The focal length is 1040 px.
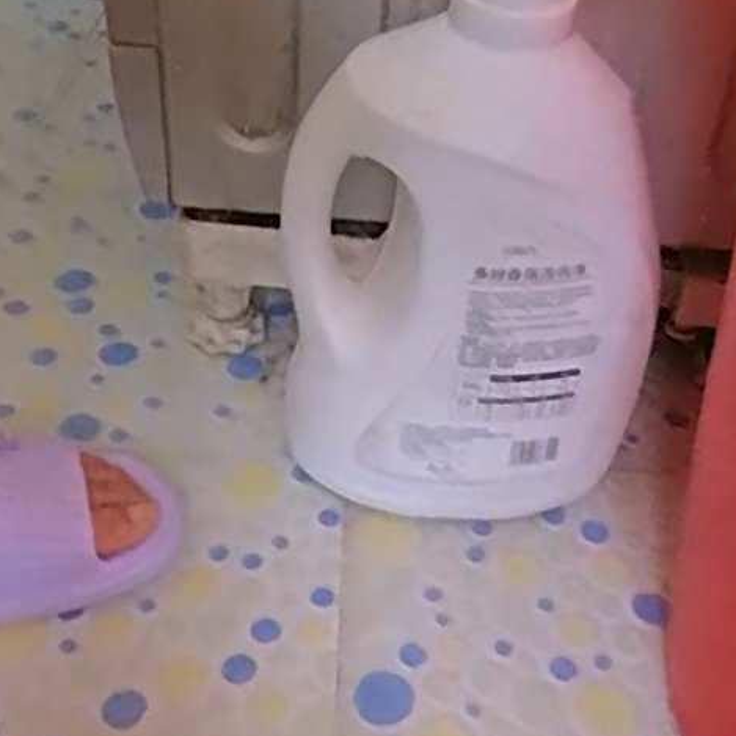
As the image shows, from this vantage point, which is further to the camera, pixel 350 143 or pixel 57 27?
pixel 57 27

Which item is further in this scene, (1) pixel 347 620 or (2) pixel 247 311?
(2) pixel 247 311

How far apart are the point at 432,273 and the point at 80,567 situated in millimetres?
246

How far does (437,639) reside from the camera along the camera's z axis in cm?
57.8

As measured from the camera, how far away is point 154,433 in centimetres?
68.7

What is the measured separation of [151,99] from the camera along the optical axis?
623mm

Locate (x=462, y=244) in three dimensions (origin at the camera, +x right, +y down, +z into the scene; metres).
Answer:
(0.047, -0.061, 0.511)

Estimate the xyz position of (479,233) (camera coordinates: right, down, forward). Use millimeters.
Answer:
(55, -66, 505)

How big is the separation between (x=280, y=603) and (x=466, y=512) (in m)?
0.122

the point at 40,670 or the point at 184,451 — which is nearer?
the point at 40,670

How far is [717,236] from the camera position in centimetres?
63.7

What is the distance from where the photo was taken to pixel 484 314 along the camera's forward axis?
0.534m

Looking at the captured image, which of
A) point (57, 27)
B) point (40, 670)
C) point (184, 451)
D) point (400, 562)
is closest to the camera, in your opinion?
point (40, 670)

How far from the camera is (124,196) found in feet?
3.024

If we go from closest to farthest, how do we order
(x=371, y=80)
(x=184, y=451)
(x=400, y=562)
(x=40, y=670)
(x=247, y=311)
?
(x=371, y=80) < (x=40, y=670) < (x=400, y=562) < (x=184, y=451) < (x=247, y=311)

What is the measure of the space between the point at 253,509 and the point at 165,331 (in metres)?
0.175

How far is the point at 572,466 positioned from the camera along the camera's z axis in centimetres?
61.7

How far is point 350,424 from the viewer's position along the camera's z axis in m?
0.606

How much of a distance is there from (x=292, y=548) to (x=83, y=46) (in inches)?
28.57

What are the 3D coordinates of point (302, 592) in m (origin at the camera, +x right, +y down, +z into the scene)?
(-0.037, 0.125, 0.598)

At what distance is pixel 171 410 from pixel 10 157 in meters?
0.379

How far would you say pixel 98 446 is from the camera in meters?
0.674

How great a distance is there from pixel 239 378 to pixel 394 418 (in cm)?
18.1
